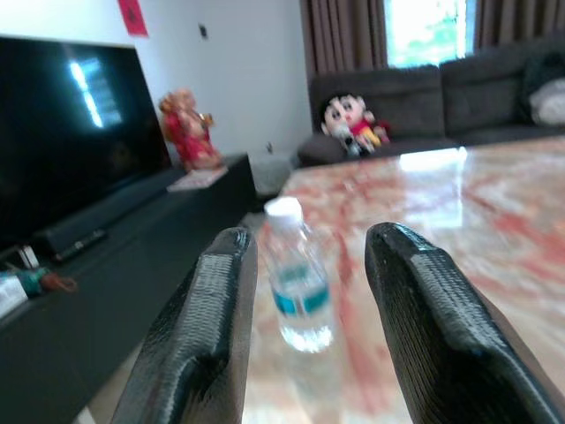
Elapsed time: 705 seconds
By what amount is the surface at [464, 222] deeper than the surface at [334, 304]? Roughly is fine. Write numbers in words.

Twelve centimetres

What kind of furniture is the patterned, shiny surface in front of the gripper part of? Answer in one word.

Table

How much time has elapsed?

705 seconds

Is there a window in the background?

Yes, with curtains beside it.

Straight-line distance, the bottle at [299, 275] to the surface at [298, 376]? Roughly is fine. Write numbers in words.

Nine centimetres

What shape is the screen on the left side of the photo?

A flat rectangle

